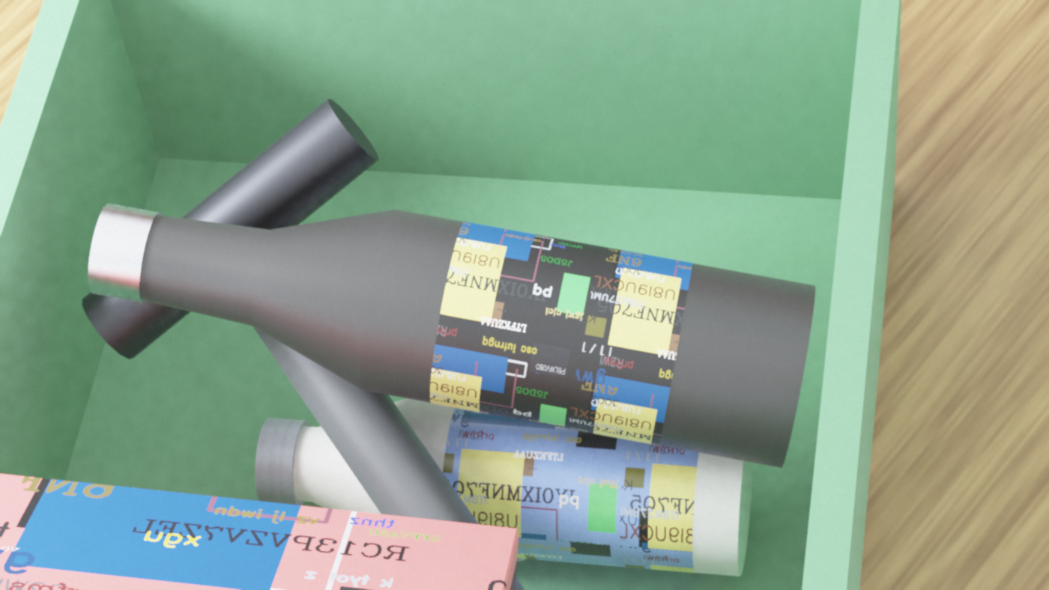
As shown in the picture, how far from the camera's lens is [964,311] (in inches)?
38.39

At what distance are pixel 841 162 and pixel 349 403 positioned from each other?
0.23 metres

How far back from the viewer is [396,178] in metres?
1.03

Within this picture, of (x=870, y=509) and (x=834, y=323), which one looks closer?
(x=834, y=323)

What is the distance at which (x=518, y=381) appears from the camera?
83.7 cm

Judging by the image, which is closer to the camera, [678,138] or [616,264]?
[616,264]

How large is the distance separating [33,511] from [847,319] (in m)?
0.26

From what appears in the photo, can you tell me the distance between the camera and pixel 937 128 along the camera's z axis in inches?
40.46

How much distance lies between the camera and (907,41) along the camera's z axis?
105.5cm

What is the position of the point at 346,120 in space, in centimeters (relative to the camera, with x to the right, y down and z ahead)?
(-6.0, -5.9, 89.9)

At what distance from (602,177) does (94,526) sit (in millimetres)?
288

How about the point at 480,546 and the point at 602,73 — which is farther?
the point at 602,73

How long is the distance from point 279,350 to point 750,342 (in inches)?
6.36

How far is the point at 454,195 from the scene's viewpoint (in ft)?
3.36

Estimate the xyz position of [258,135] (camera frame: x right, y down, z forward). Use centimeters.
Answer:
(-10.3, -6.2, 102.7)

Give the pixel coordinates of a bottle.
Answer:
(544,488)

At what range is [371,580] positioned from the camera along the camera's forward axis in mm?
789

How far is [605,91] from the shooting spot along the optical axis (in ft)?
3.20
